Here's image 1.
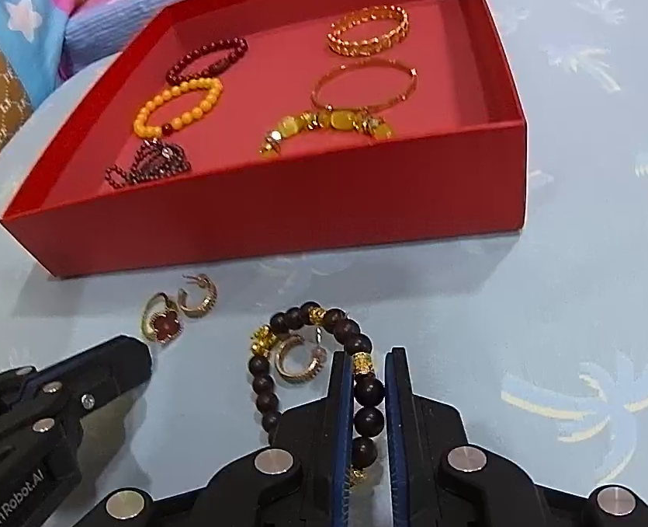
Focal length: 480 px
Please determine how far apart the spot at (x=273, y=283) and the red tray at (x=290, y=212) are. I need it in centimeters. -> That's roughly 3.3 centimetres.
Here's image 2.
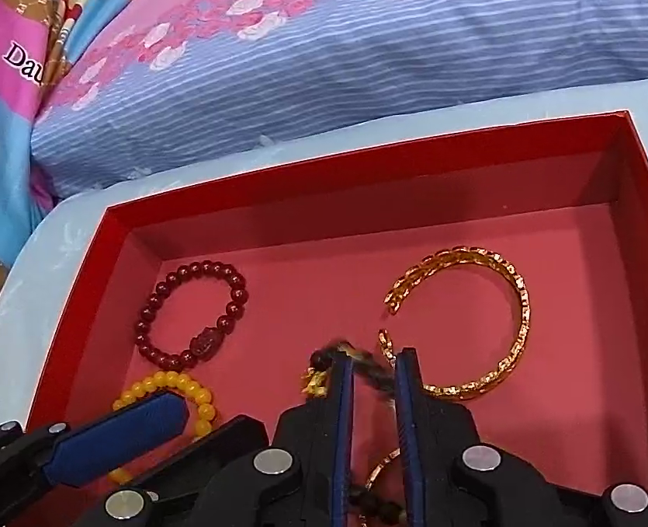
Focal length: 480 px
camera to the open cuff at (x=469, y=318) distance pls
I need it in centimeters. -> Roughly 17.0 centimetres from the viewpoint.
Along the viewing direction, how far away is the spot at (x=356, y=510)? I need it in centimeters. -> Estimated at 14.7 centimetres.
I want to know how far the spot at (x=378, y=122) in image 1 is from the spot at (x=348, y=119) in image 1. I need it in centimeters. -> Just about 1.8 centimetres.
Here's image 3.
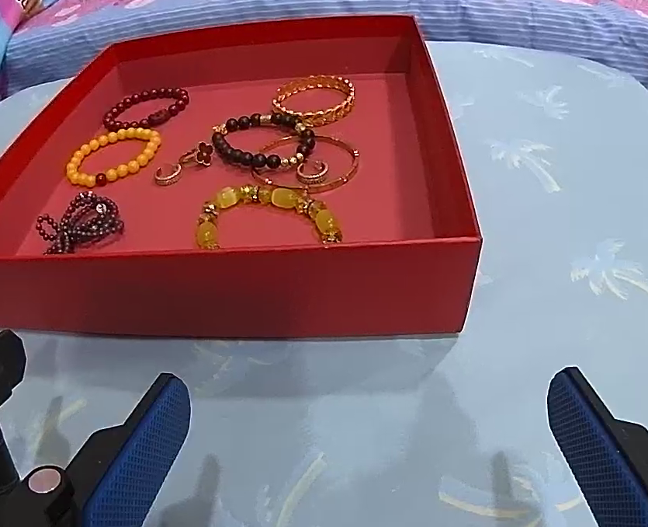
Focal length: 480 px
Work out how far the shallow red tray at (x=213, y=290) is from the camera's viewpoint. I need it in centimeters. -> Roughly 16.4 centimetres from the viewpoint.
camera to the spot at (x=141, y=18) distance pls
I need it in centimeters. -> It's roughly 43.2 centimetres from the lens.
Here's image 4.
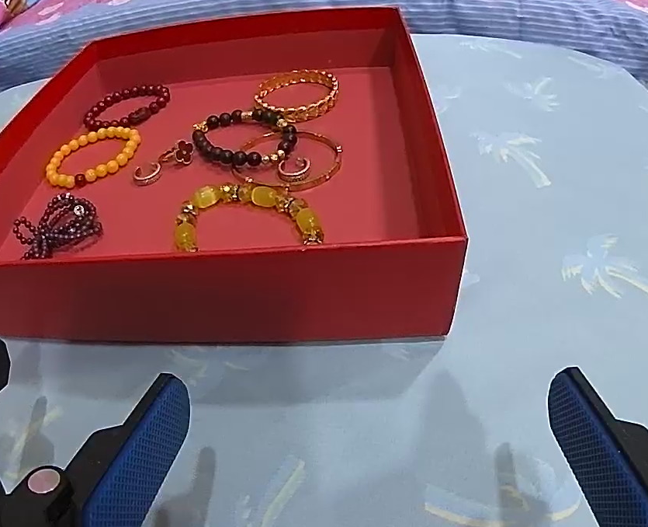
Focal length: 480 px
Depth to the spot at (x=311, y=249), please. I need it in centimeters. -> Roughly 13.8 centimetres.
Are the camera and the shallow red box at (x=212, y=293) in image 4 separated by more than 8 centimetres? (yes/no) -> yes
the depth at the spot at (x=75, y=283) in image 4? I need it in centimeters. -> 15.3 centimetres.
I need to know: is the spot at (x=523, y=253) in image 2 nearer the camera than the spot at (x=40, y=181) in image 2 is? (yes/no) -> yes
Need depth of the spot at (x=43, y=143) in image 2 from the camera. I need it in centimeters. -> It's 39.7 centimetres away.
